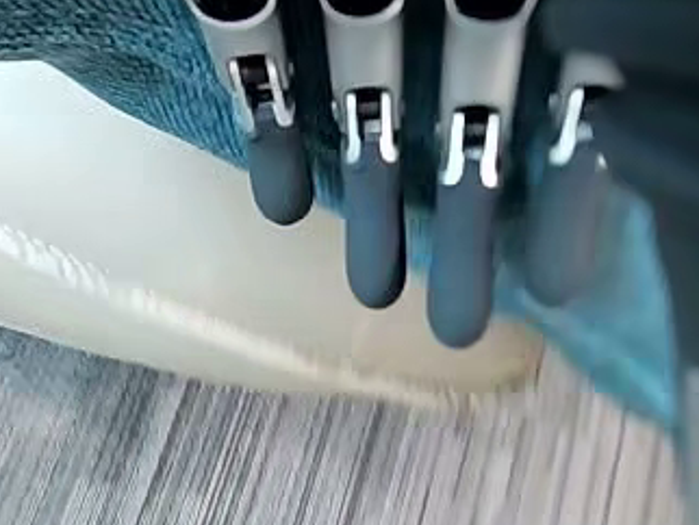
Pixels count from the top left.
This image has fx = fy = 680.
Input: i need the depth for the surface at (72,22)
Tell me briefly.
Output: Close to 11.9cm.
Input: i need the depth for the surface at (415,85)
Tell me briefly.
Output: Close to 12.4cm.
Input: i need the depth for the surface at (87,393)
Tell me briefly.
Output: Close to 63.6cm.
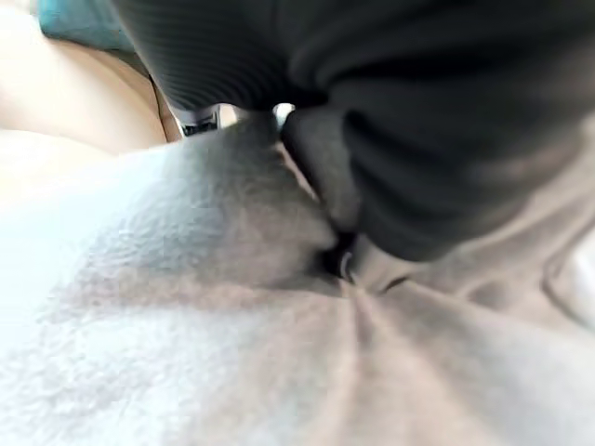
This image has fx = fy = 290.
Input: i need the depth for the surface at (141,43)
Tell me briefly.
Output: Close to 6.4cm.
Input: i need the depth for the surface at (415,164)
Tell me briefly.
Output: Close to 5.7cm.
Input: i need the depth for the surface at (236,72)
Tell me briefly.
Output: Close to 6.8cm.
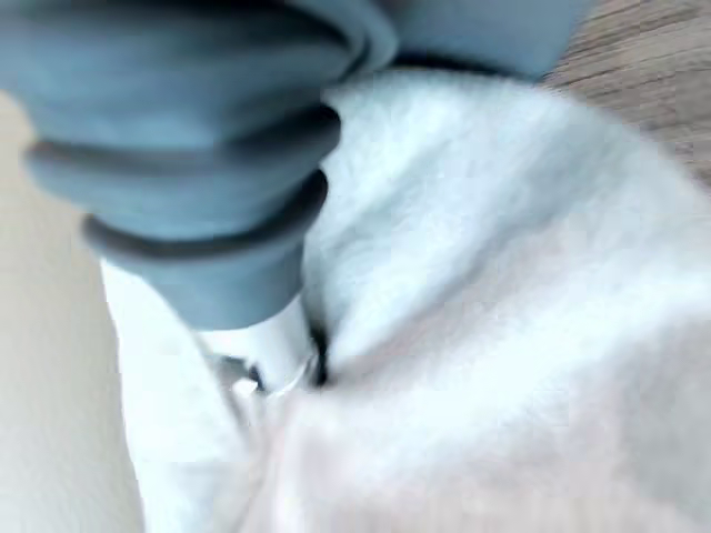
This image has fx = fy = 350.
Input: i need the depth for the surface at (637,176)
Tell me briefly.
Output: Close to 7.6cm.
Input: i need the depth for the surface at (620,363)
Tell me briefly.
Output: Close to 7.6cm.
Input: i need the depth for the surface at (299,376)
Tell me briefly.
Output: Close to 8.5cm.
